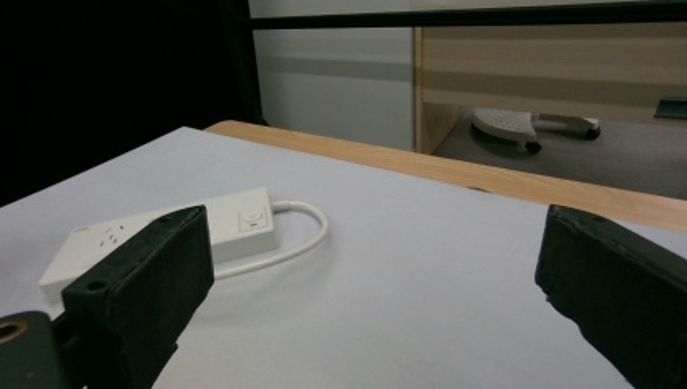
Q: Which is the closer of the two, the surface at (x=558, y=33) or the long white plastic power strip at (x=230, y=224)?
A: the long white plastic power strip at (x=230, y=224)
Q: So how far away from us is the surface at (x=261, y=354) in this picture?
A: 256 mm
Q: From where this photo was taken, how far away is the surface at (x=566, y=355)?
A: 232 mm
Q: Measure the long white plastic power strip at (x=230, y=224) to the surface at (x=407, y=230), straight line.
A: 178 mm
Q: The surface at (x=407, y=99) — depth?
A: 1543 mm
Q: Estimate how far from the lens the surface at (x=227, y=148) is.
A: 581 mm
